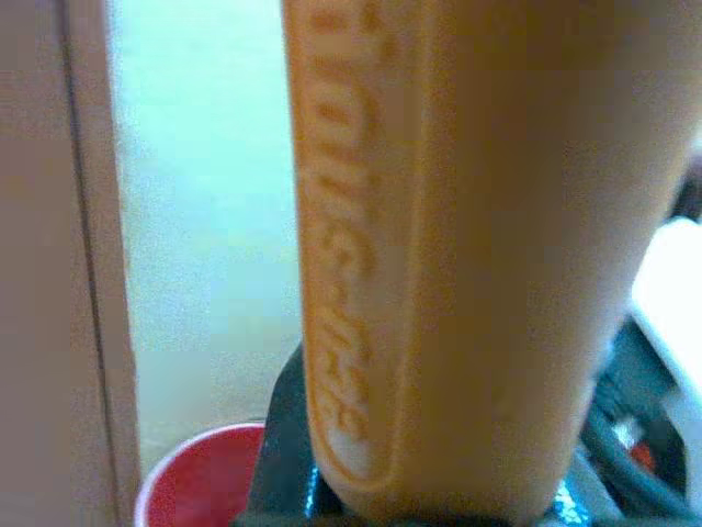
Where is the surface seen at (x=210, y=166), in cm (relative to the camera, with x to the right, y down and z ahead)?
(-16.8, -11.2, 51.6)

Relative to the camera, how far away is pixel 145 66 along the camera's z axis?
45.0cm

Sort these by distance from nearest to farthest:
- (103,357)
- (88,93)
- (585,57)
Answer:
(585,57) → (88,93) → (103,357)

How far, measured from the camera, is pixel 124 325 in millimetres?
542

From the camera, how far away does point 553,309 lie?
45 millimetres

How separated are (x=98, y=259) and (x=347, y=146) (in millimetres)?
529

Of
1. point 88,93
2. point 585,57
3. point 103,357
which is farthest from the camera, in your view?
point 103,357

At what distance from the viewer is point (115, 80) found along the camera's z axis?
447 mm

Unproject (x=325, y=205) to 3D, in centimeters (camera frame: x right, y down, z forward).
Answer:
(-0.4, -0.7, 5.3)

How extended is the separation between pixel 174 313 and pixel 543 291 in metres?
0.608

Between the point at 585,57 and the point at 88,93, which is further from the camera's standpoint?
the point at 88,93

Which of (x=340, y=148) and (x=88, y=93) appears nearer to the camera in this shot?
(x=340, y=148)

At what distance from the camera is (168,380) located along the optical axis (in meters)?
0.641

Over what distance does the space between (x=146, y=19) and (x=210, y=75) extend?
0.074 meters

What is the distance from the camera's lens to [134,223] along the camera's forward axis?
0.515 metres

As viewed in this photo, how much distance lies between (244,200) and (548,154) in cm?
54.1

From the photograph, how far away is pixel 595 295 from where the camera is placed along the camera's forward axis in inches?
1.82

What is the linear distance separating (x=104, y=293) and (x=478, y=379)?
55.7cm

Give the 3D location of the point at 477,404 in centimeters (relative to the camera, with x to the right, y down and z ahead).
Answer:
(1.3, 1.5, 4.9)

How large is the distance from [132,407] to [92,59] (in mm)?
439

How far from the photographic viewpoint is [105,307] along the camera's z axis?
52.3 cm

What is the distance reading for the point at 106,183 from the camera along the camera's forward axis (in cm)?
46.0

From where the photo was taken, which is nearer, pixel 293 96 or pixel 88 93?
pixel 293 96
